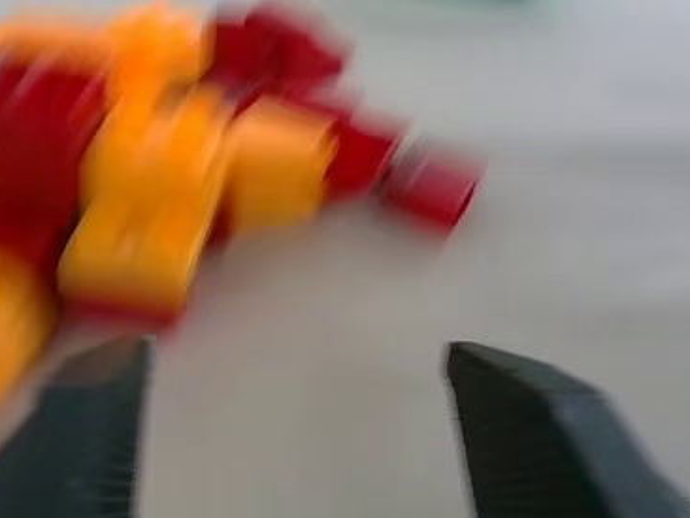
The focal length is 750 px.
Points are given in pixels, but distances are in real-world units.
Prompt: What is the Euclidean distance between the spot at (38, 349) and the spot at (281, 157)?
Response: roughly 95 mm

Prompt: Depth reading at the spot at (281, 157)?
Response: roughly 235 mm

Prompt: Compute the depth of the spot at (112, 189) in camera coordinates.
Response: roughly 193 mm

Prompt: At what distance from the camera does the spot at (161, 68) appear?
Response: roughly 246 mm

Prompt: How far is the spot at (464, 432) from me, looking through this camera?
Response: roughly 98 mm

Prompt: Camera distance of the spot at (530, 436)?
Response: roughly 79 mm

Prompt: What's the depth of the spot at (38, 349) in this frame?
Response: roughly 185 mm

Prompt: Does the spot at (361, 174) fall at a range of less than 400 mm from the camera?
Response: yes

